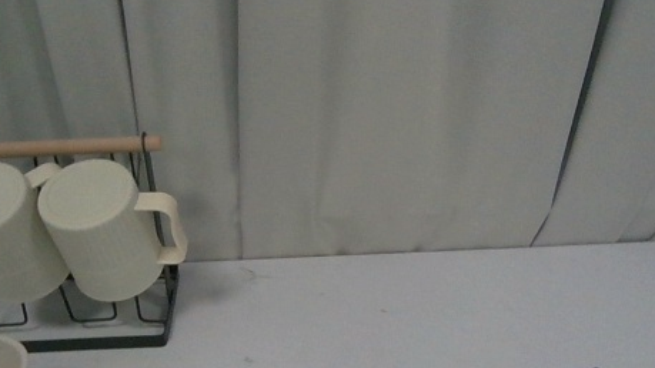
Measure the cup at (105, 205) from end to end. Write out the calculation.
Real span ≈ 11.6 cm
Edge pixels: (82, 161), (149, 285)
Span in the image = √((149 − 82)² + (285 − 161)²) = 141 px
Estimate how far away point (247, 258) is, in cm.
65.0
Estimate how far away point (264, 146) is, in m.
0.558
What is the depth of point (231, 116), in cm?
54.5
